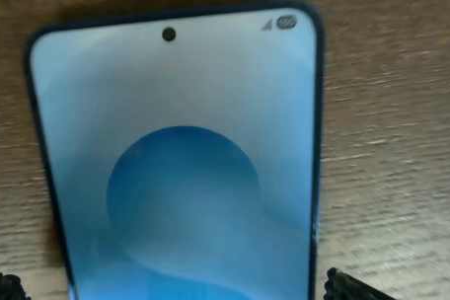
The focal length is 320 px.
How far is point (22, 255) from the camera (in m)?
0.107
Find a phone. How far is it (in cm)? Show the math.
Position in the image: (176, 95)
Edges: (47, 178), (318, 178)
Apparent size = 318 - 47 = 271 px
Real size ≈ 7.8 cm
Depth = focal length × real size / apparent size = 320 × 7.8 / 271 = 9.2 cm
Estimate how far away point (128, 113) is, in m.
0.086
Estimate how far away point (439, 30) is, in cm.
8.7
